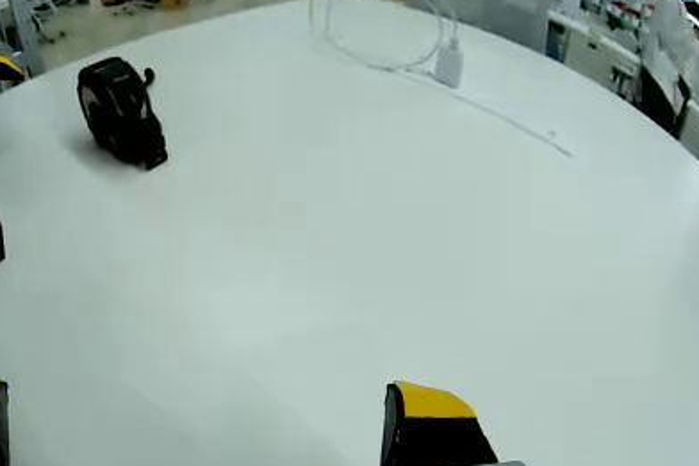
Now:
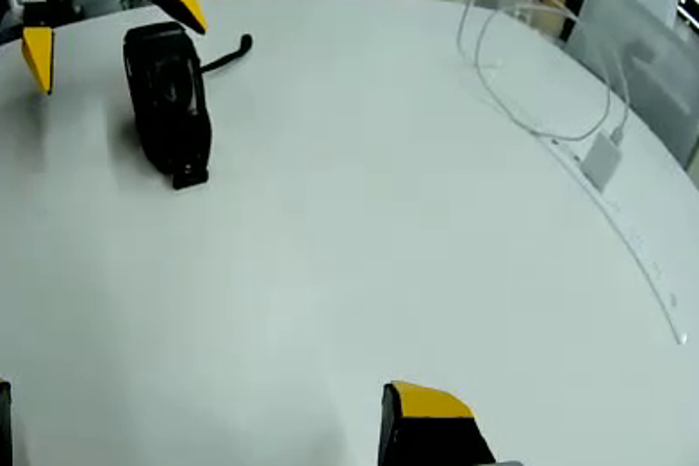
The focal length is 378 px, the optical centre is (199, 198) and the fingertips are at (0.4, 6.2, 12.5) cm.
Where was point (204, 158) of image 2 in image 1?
[162, 144]
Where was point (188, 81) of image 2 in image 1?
[138, 91]
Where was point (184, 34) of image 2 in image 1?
[123, 63]
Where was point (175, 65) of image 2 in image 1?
[128, 81]
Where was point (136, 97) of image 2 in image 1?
[93, 119]
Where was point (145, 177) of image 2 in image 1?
[121, 171]
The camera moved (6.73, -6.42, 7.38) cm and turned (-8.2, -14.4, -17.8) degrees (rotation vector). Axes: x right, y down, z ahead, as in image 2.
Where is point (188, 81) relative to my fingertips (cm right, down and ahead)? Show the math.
Match in image 1: (138, 91)
Lens distortion: small
Without the rotation = (138, 91) rotated by (8.2, 14.4, 17.8) degrees = (278, 30)
Shift in x = 278 - 188 = 90 px
Pixels from centre = 278 - 199 = 79 px
Depth = (focal length * move right - pixels from centre * move ahead) / shift = (378 * 6.73 - 79 * 7.38) / 90 = (2543.94 - 583.02) / 90 = 1960.92 / 90 = 21.8 cm
Right of the camera: about -0.7 cm
Down from the camera: about -7.0 cm
From the fingertips = (right, down, depth) - fingertips = (-0.7, -7.0, 21.8) - (0.4, 6.2, 12.5) = (-1.1, -13.2, 9.3) cm
Between the fingers? no
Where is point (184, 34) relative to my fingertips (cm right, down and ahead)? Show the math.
Match in image 1: (123, 63)
Lens distortion: small
Without the rotation = (123, 63) rotated by (8.2, 14.4, 17.8) degrees = (272, -3)
Shift in x = 272 - 184 = 88 px
Pixels from centre = 272 - 199 = 73 px
Depth = (focal length * move right - pixels from centre * move ahead) / shift = (378 * 6.73 - 73 * 7.38) / 88 = (2543.94 - 538.74) / 88 = 2005.2 / 88 = 22.8 cm
Right of the camera: about -1.0 cm
Down from the camera: about -10.5 cm
From the fingertips = (right, down, depth) - fingertips = (-1.0, -10.5, 22.8) - (0.4, 6.2, 12.5) = (-1.4, -16.7, 10.3) cm
Between the fingers? no
